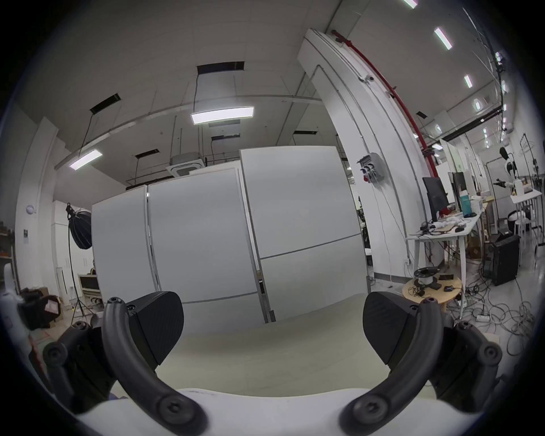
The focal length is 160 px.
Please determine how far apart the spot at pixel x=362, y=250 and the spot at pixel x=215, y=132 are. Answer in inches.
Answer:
257.4 inches.
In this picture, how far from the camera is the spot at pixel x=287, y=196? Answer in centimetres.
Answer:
157.4 centimetres.
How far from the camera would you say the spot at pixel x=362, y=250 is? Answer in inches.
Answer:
65.1 inches.
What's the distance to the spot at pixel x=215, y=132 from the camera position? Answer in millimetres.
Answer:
5738 millimetres.
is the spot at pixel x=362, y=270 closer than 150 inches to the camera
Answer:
Yes.
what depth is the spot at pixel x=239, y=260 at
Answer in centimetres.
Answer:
141.3 centimetres.
